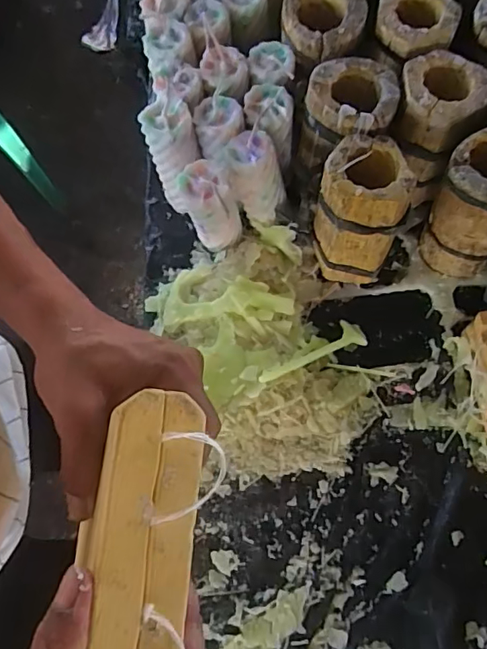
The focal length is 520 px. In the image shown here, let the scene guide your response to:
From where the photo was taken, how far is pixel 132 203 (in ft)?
5.540

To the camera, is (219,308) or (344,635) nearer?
(344,635)

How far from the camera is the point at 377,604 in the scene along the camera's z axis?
0.512 metres

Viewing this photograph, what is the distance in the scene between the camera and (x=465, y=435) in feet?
1.840

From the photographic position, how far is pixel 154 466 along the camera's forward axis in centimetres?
25.0

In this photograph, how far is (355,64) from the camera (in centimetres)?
54.3

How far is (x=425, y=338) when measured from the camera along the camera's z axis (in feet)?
1.993

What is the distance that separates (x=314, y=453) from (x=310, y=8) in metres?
0.493

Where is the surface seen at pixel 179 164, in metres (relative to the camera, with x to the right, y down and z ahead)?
(-0.070, -0.176, 0.577)

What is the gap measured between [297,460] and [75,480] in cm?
31.0

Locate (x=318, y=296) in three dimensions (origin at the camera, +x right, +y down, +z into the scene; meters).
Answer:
(0.092, -0.034, 0.623)

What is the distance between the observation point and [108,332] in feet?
1.053

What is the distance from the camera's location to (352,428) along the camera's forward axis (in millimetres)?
564

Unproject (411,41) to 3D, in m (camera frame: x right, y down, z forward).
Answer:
(0.181, -0.304, 0.553)

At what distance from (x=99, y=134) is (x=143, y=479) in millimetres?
1792

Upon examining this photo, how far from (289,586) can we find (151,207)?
48.4cm

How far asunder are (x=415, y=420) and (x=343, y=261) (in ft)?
0.650

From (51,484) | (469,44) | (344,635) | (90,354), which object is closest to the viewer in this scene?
(90,354)

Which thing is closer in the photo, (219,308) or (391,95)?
(391,95)

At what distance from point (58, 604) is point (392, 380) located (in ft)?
1.453

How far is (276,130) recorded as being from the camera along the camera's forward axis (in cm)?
56.5

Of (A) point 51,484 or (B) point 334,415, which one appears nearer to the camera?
(B) point 334,415

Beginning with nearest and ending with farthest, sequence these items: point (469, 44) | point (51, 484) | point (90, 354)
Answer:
point (90, 354)
point (469, 44)
point (51, 484)
